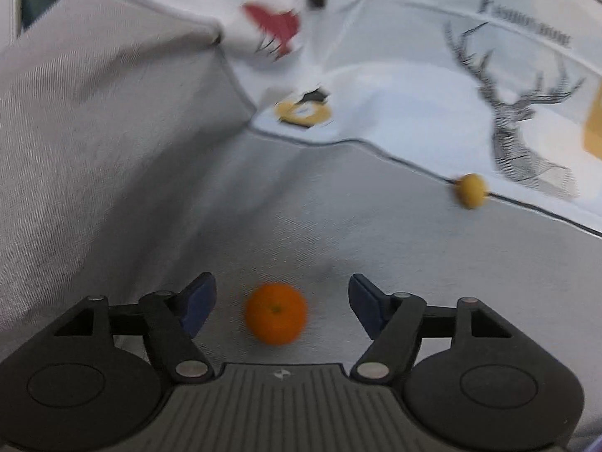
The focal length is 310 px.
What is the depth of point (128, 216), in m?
0.153
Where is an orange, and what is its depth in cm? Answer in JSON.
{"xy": [275, 314], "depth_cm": 17.0}
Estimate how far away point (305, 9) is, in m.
0.276
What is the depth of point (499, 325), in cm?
6.9
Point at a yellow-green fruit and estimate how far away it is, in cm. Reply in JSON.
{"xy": [470, 188], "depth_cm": 21.8}
